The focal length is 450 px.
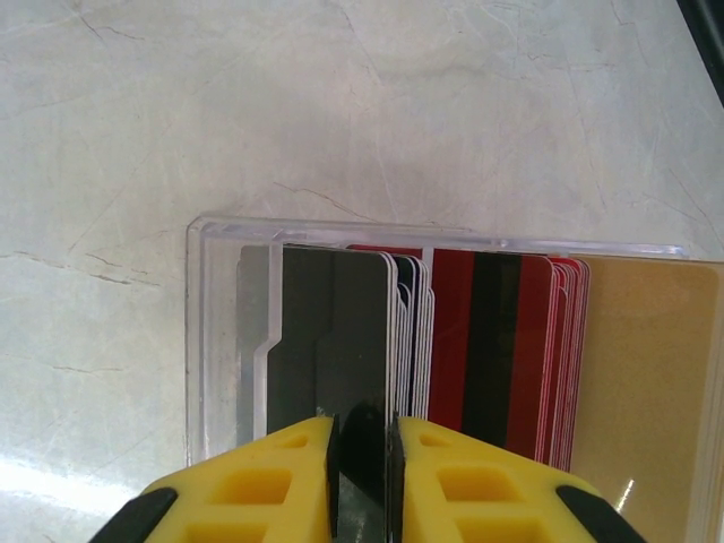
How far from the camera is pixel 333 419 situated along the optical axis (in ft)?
0.289

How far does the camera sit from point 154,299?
0.128 metres

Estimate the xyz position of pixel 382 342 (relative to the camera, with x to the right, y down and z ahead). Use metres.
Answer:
(0.005, 0.013, 0.085)

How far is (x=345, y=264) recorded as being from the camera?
0.089 metres

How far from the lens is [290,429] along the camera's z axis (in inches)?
3.22

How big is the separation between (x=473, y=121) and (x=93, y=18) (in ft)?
0.390

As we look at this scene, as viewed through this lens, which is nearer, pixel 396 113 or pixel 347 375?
pixel 347 375

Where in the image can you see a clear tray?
(215, 339)

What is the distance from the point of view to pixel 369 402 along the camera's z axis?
88 mm

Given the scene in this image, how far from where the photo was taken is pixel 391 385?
0.280 ft

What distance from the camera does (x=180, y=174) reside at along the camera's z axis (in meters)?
0.127

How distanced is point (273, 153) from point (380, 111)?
3.8cm

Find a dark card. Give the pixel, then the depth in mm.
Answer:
[334,339], 93 mm

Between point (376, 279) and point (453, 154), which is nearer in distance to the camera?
point (376, 279)

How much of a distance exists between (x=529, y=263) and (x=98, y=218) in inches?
4.47

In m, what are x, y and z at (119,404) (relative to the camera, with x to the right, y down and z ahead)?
(-0.069, 0.038, 0.128)

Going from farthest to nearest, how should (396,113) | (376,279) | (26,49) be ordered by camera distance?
1. (396,113)
2. (26,49)
3. (376,279)

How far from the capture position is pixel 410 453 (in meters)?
0.072

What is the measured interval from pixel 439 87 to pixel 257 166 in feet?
0.224
